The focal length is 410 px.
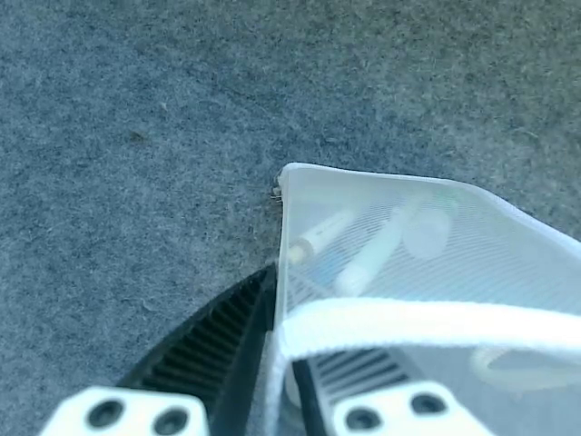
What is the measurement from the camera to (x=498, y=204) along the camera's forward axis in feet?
0.90

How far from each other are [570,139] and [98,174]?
0.32m

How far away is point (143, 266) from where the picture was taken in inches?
10.57

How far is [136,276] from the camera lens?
10.55 inches

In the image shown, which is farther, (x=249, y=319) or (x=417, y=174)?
(x=417, y=174)

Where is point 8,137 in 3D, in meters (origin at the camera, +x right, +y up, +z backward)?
(-0.188, 0.054, -0.274)

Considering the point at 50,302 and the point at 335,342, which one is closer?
the point at 335,342

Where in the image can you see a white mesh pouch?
(436,264)

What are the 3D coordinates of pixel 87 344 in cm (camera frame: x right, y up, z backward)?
(-13.0, -8.0, -26.3)

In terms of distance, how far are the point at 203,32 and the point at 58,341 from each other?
0.740ft

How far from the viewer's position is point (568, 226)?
0.28 metres

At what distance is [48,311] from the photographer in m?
0.27

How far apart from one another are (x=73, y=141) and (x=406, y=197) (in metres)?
0.22

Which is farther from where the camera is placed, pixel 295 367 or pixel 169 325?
pixel 169 325

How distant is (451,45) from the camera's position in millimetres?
285

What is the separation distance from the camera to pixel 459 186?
0.900 feet

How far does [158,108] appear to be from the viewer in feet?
0.91

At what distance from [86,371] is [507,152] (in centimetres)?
31.1
